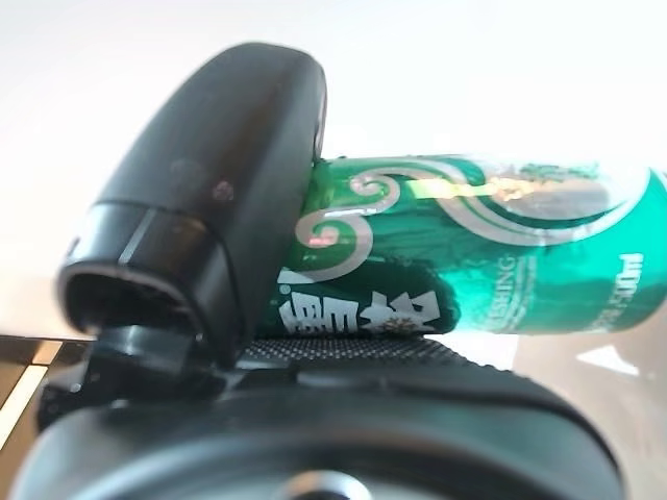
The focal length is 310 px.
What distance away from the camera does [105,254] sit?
47 mm

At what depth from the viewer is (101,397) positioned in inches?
2.05

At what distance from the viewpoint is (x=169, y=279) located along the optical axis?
48 millimetres

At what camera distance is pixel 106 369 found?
5.2 cm

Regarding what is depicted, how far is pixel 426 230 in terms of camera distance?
75 millimetres

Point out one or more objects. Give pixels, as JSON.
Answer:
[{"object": "green can", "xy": [500, 251]}]
